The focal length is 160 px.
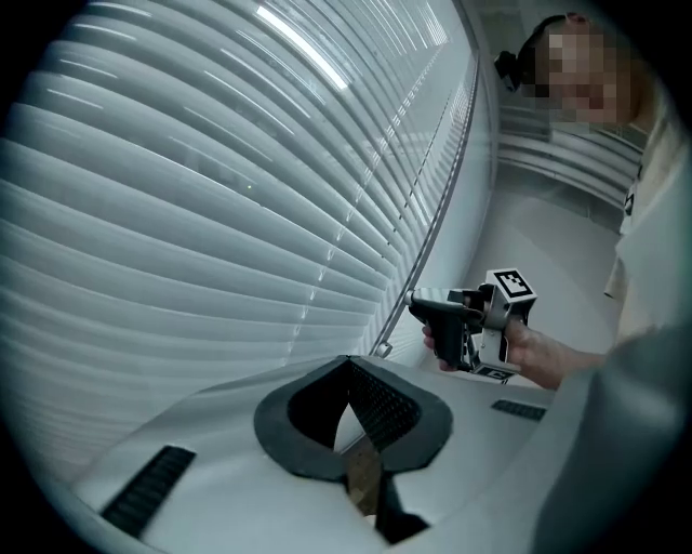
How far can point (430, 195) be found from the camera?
0.832 ft

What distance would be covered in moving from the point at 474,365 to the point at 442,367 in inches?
1.87

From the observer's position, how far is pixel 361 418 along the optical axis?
8.4 centimetres

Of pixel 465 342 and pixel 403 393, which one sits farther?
pixel 465 342

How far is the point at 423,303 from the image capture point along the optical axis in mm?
226

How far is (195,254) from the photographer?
0.082 metres

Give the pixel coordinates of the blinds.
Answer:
(216, 195)

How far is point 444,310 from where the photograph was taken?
0.204m

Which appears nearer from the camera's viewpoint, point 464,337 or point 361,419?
point 361,419

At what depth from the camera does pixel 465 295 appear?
19.9 centimetres

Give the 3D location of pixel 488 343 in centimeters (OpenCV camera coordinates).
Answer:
(18.2, 8.6, 16.2)

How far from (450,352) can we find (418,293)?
0.330ft

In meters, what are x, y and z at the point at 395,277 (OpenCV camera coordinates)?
(0.081, 0.001, 0.265)

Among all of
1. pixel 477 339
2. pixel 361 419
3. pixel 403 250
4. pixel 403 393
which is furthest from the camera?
pixel 403 250

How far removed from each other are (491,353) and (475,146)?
791mm

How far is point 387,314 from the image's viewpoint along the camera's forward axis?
0.865 ft

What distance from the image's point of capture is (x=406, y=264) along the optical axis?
262 mm

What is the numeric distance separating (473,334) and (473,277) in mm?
1357
